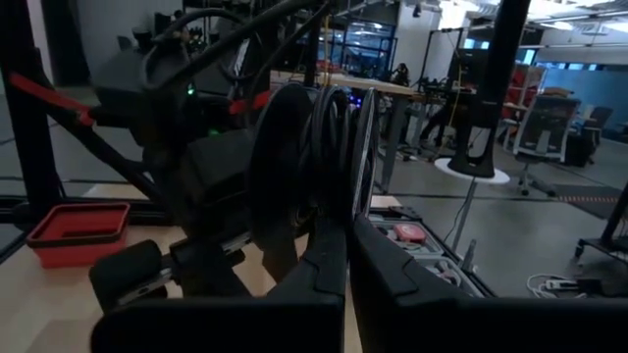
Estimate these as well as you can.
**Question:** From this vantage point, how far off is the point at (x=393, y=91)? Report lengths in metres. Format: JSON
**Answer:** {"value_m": 2.59}

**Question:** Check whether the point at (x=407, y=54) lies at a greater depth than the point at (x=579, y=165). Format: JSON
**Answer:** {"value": true}

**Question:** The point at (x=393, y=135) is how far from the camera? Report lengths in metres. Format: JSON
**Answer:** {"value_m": 2.95}

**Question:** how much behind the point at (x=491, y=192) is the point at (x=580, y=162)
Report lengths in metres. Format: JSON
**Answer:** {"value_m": 0.81}

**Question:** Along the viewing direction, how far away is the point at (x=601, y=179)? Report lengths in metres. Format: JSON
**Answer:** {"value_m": 3.88}

